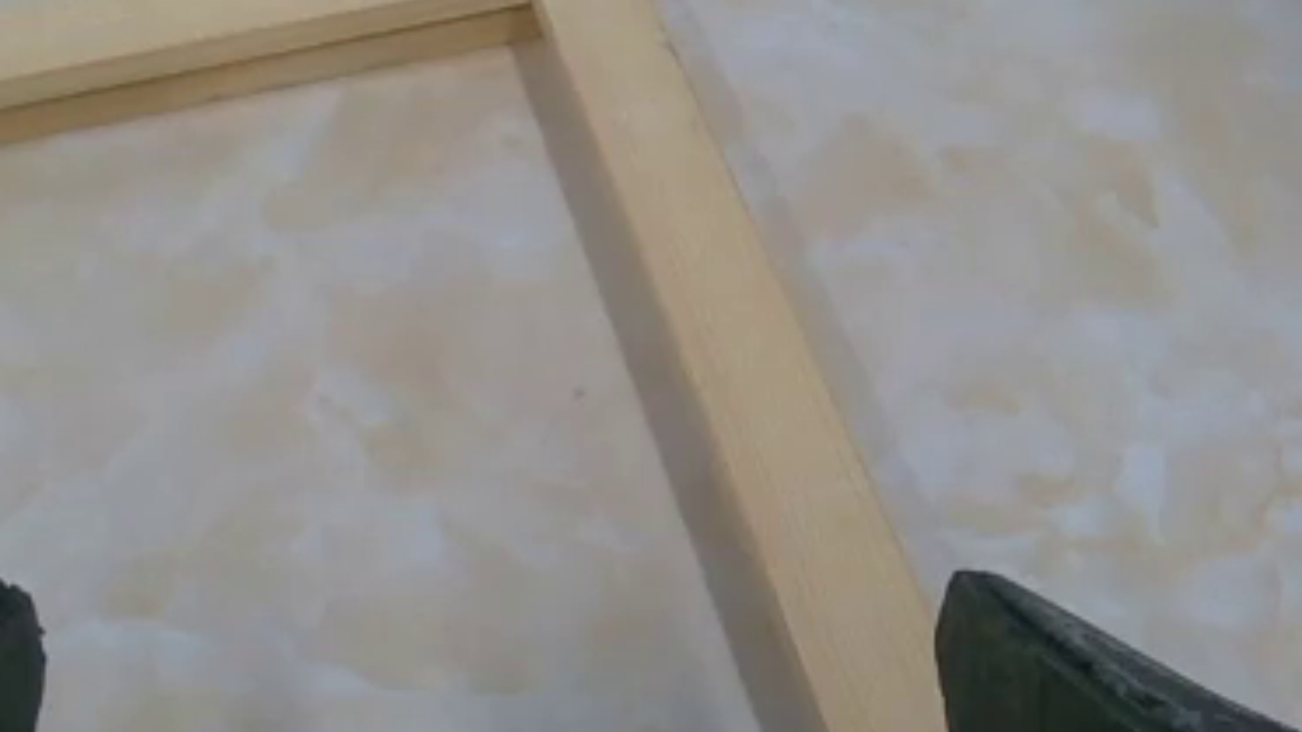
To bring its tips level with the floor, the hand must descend 7.5 centimeters.
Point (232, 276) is 0.0 centimeters above the floor.
